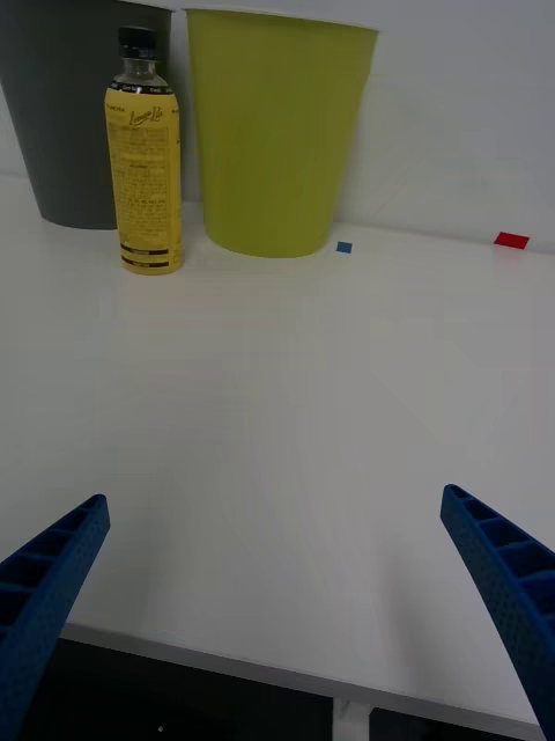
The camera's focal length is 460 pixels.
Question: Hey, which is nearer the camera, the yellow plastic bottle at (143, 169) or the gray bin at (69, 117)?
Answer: The yellow plastic bottle

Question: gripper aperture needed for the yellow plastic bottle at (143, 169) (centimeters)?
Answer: 6.5 cm

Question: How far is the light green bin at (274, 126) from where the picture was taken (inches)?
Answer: 17.5 in

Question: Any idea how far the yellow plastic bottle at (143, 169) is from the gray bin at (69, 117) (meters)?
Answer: 0.148 m

